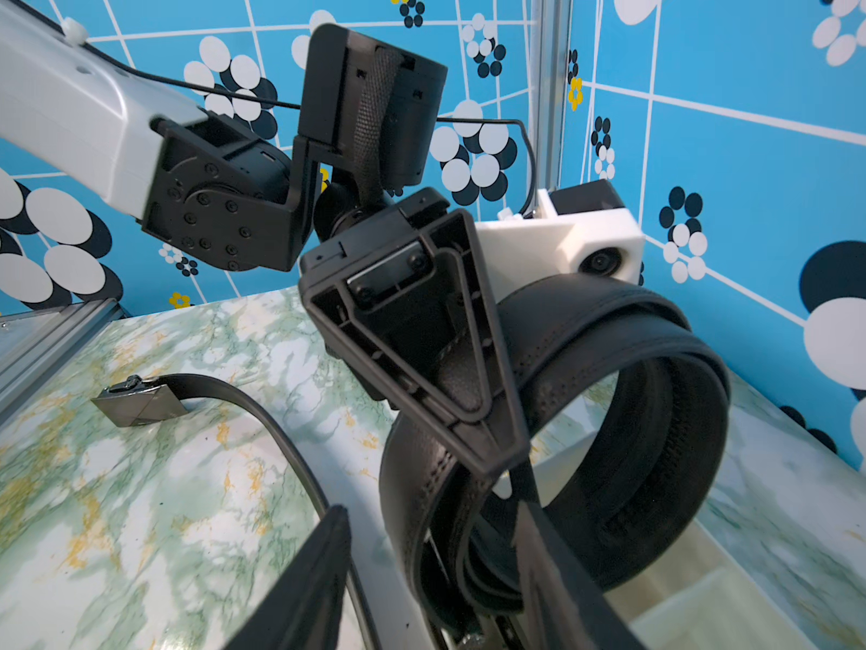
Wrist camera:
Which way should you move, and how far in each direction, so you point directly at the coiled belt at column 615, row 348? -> Right by 2.1 in and up by 1.4 in.
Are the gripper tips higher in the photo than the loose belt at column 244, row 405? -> No.
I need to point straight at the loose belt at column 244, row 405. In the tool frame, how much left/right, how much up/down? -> Left by 6.5 in and down by 5.0 in.
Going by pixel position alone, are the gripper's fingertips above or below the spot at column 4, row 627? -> Above.
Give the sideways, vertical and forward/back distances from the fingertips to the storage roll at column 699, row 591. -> Right by 4.5 in, down by 3.0 in and forward by 1.0 in.
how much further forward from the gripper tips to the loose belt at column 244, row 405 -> 7.9 in.
